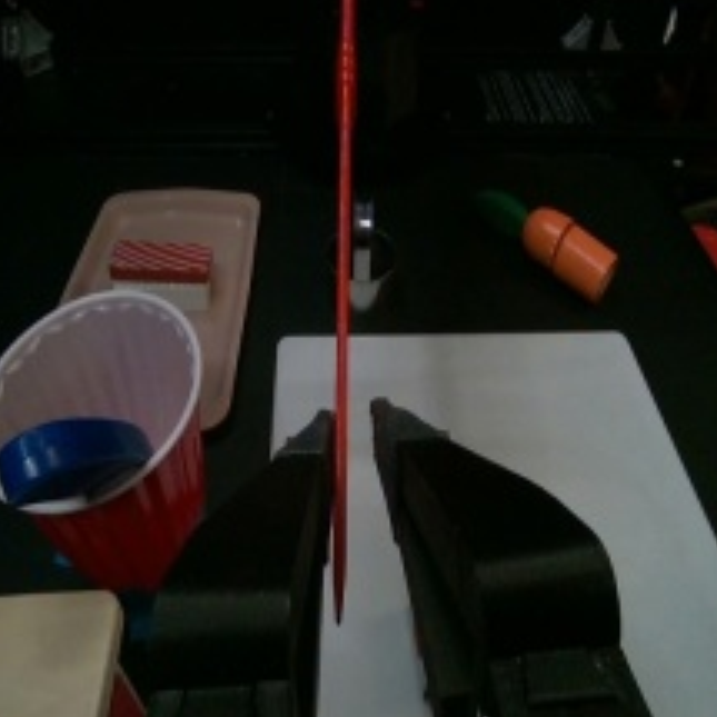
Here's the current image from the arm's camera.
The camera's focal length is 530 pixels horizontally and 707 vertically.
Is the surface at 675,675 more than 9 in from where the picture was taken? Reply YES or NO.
YES
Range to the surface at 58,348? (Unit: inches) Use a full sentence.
The surface at 58,348 appears at a camera distance of 10.7 in.
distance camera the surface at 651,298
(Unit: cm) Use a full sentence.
The camera sees the surface at 651,298 at a depth of 47.3 cm.
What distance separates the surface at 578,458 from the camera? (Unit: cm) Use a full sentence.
The surface at 578,458 has a depth from the camera of 37.7 cm.
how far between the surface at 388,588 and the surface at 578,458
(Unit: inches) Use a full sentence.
The surface at 388,588 and the surface at 578,458 are 6.2 in apart.
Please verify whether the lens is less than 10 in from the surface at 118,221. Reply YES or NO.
NO
